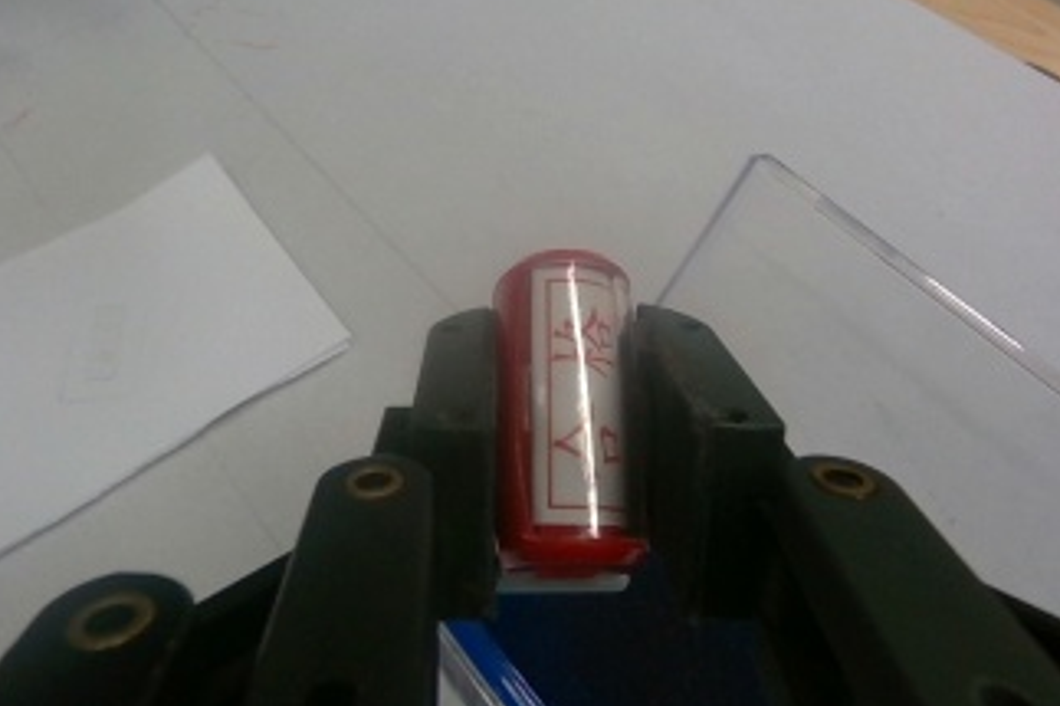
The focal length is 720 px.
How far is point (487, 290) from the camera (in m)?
0.256
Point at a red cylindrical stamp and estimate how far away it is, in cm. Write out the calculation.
Pixel: (562, 303)
Endpoints: (566, 251), (571, 576)
Apparent size = √((571 - 566)² + (576 - 251)²) = 325 px
True size ≈ 4.5 cm
Distance from the camera = focal length × true size / apparent size = 720 × 4.5 / 325 = 10.0 cm
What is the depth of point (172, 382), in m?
0.229
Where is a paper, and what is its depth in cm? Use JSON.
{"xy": [11, 392], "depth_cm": 22.6}
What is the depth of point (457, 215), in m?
0.273
